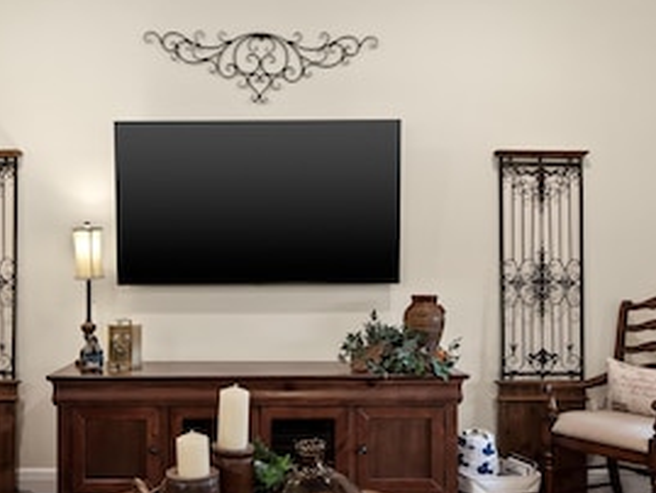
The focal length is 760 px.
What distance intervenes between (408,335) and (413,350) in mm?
80

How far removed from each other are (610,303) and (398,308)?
3.72 ft

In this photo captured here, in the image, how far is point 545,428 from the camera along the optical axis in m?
3.92

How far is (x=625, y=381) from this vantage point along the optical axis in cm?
371

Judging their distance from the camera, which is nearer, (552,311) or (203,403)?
(203,403)

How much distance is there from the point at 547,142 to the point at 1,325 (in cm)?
306

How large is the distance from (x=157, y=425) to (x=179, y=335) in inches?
27.5

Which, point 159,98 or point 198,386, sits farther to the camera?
point 159,98

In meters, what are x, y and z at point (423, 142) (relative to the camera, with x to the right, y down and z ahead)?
(0.50, -0.54, 4.13)

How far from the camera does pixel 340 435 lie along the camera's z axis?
3.44 m

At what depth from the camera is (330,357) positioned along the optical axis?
402 cm

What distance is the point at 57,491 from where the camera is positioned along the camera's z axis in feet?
11.7

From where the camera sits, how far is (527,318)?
409 centimetres

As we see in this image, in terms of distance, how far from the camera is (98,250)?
3.69 meters

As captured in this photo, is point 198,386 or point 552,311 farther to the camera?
point 552,311

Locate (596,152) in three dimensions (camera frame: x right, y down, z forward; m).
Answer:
(1.42, -0.48, 4.16)

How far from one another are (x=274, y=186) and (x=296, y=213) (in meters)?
0.18

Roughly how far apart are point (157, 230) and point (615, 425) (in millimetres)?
2405

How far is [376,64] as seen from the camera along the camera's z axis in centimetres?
414

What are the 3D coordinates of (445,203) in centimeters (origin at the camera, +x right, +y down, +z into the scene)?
(62, -22, 411)

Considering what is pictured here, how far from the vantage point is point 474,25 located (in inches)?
164
